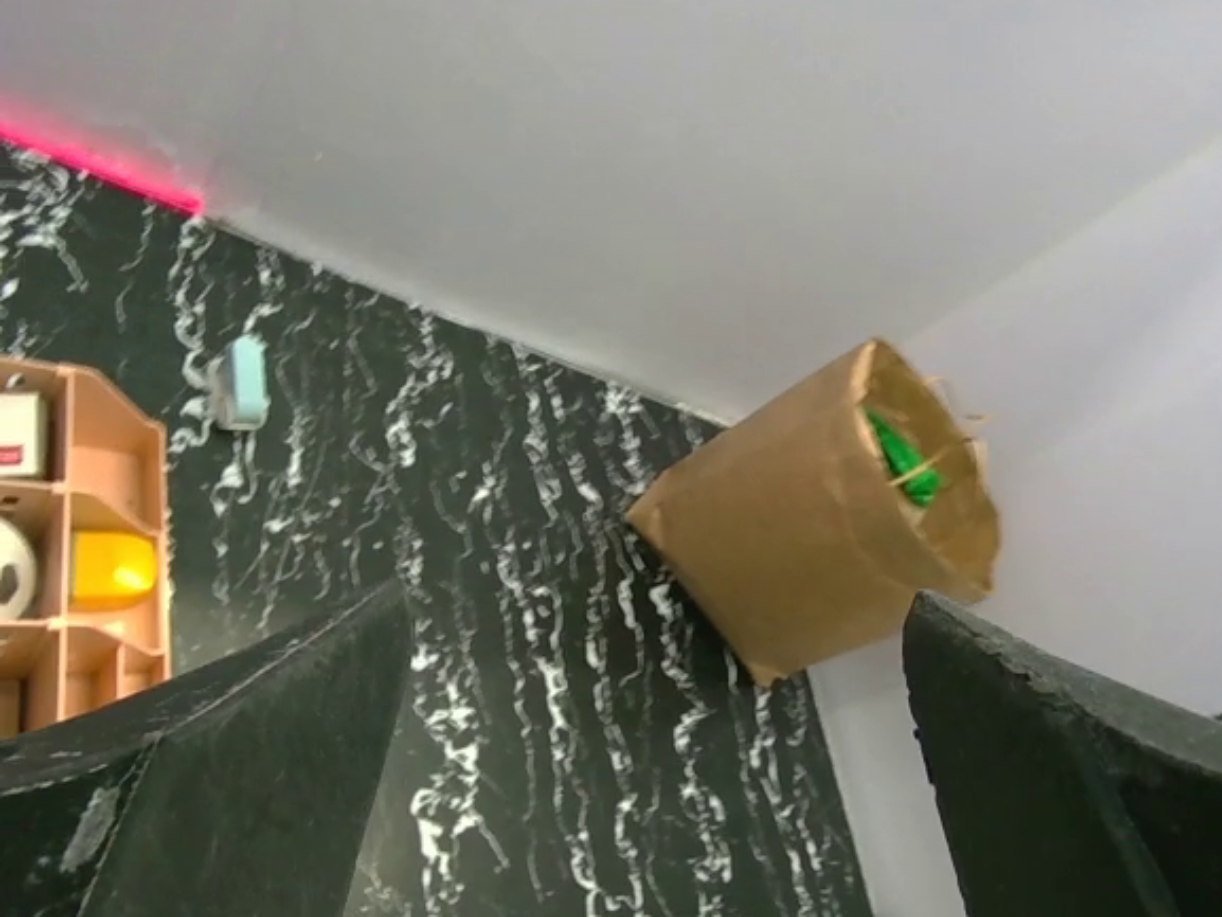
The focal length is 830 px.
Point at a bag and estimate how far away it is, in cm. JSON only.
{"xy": [784, 528], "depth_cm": 78.5}
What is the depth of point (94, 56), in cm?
61.1
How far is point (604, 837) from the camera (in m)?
0.699
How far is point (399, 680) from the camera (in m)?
0.144
